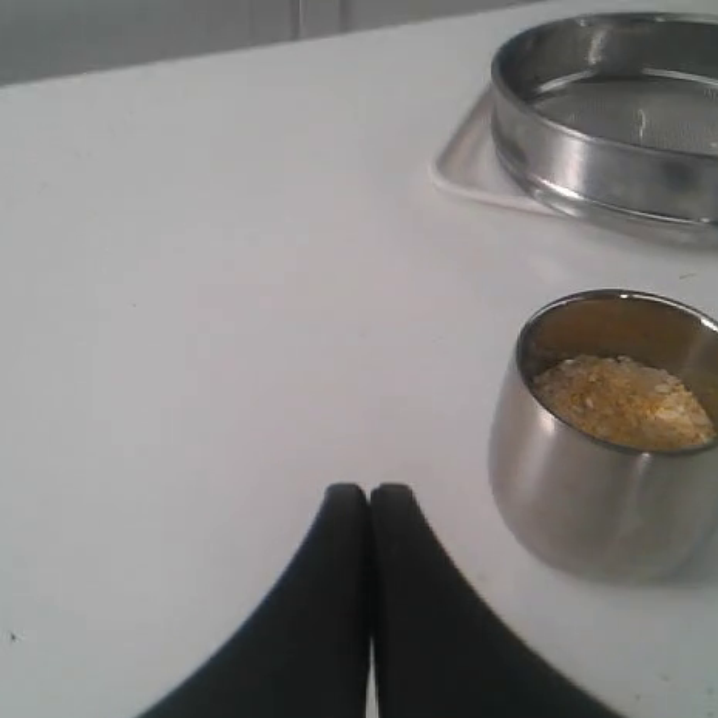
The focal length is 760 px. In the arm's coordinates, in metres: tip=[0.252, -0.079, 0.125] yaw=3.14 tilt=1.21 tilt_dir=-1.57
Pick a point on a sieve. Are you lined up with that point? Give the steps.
Sieve: pixel (695, 130)
Going straight down, the gripper lands: below the picture
Offset right in the picture ≈ 0.202 m
Offset up in the picture ≈ 0.359 m
Picture right, in the arm's axes = (cos(yaw), sin(yaw)) = (cos(3.14), sin(3.14)) = (-1.000, 0.002)
Picture up, in the arm's axes = (-sin(yaw), cos(yaw)) = (-0.002, -1.000)
Move = offset right × picture right + offset up × picture up = 0.202 × (-1.000, 0.002) + 0.359 × (-0.002, -1.000) = (-0.203, -0.359) m
Goal = tip + move = (0.252, -0.079) + (-0.203, -0.359) = (0.049, -0.438) m
Length of the move = √((-0.203)² + (-0.359)²) = 0.412 m
Lined up (within 0.02 m)? 0.412 ≥ 0.02, so no
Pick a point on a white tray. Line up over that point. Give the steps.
White tray: pixel (467, 170)
Going straight down, the gripper lands: below the picture
Offset right in the picture ≈ 0.063 m
Offset up in the picture ≈ 0.332 m
Picture right, in the arm's axes = (cos(yaw), sin(yaw)) = (cos(3.14), sin(3.14)) = (-1.000, 0.002)
Picture up, in the arm's axes = (-sin(yaw), cos(yaw)) = (-0.002, -1.000)
Move = offset right × picture right + offset up × picture up = 0.063 × (-1.000, 0.002) + 0.332 × (-0.002, -1.000) = (-0.064, -0.332) m
Goal = tip + move = (0.252, -0.079) + (-0.064, -0.332) = (0.188, -0.411) m
Length of the move = √((-0.064)² + (-0.332)²) = 0.338 m
Already lined up (within 0.02 m)? 0.338 ≥ 0.02, so no
